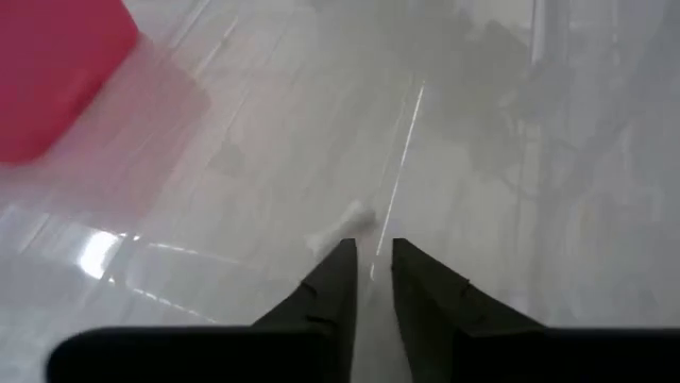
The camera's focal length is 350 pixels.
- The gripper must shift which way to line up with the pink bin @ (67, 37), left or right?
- left
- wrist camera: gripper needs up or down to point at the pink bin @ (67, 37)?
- up
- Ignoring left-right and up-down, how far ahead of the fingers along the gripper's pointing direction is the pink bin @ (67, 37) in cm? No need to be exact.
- 9cm
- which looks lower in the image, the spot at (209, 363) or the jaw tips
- the spot at (209, 363)
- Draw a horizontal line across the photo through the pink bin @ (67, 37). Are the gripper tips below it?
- yes
